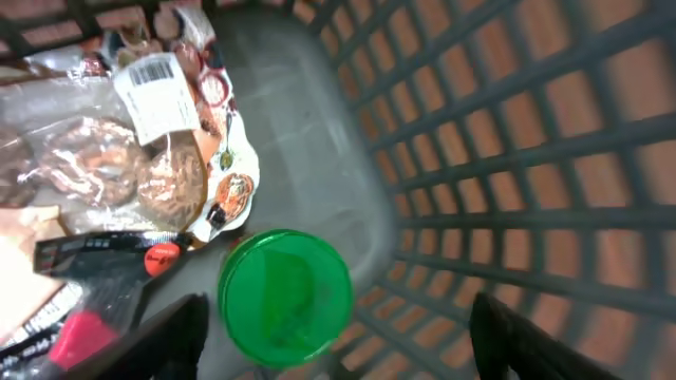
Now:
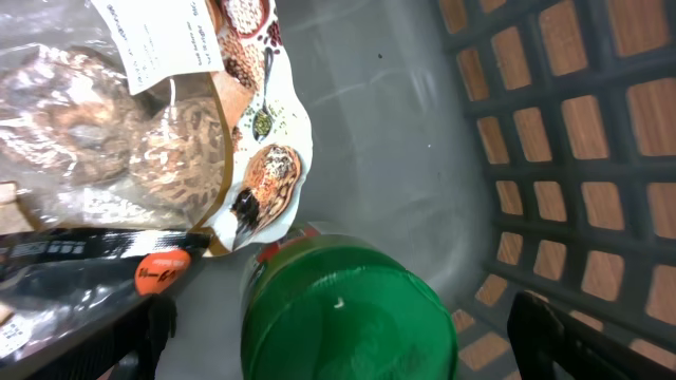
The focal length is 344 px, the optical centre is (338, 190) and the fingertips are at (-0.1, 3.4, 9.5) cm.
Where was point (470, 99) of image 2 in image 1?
[368, 141]
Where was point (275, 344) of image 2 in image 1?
[240, 276]
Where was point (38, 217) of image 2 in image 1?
[72, 229]
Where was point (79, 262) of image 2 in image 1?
[107, 251]
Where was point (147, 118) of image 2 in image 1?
[149, 159]
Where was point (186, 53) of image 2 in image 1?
[176, 118]
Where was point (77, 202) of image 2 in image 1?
[101, 216]
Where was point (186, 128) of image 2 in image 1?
[177, 163]
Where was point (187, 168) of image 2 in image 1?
[178, 189]
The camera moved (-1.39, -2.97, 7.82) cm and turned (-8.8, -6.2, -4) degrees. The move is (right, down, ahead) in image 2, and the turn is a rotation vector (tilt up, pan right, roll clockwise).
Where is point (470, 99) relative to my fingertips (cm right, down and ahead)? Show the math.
Match in image 1: (368, 141)
Lens distortion: small
Without the rotation = (368, 141) rotated by (8.8, 6.2, 4) degrees = (413, 88)
Parallax in x = 413 - 470 = -57 px
Pixels from centre = 413 - 338 = 75 px
Depth = (focal length × move right - pixels from centre × move ahead) / parallax = (344 × (-1.39) - 75 × 7.82) / (-57) = (-478.16 - 586.5) / (-57) = -1064.66 / (-57) = 18.7 cm
Right of the camera = (x - centre x) × depth / focal length = (470 - 338) × 18.7 / 344 = 7.2 cm
Down from the camera = (y - centre y) × depth / focal length = (99 - 190) × 18.7 / 344 = -4.9 cm
From the fingertips = (right, down, depth) - fingertips = (7.2, -4.9, 18.7) - (-0.1, 3.4, 9.5) = (7.3, -8.3, 9.2) cm
Between the fingers? no
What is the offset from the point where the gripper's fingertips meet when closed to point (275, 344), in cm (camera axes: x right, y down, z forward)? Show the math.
Match in image 1: (240, 276)
Lens distortion: small
Without the rotation = (240, 276) rotated by (8.8, 6.2, 4) degrees = (277, 215)
Parallax in y = 215 - 344 = -129 px
Pixels from centre = 215 - 190 = 25 px
Depth = (focal length × move down - pixels from centre × move ahead) / parallax = (344 × (-2.97) - 25 × 7.82) / (-129) = (-1021.68 - 195.5) / (-129) = -1217.18 / (-129) = 9.4 cm
Right of the camera = (x - centre x) × depth / focal length = (275 - 338) × 9.4 / 344 = -1.7 cm
Down from the camera = (y - centre y) × depth / focal length = (344 - 190) × 9.4 / 344 = 4.2 cm
From the fingertips = (right, down, depth) - fingertips = (-1.7, 4.2, 9.4) - (-0.1, 3.4, 9.5) = (-1.6, 0.8, -0.1) cm
Between the fingers? yes
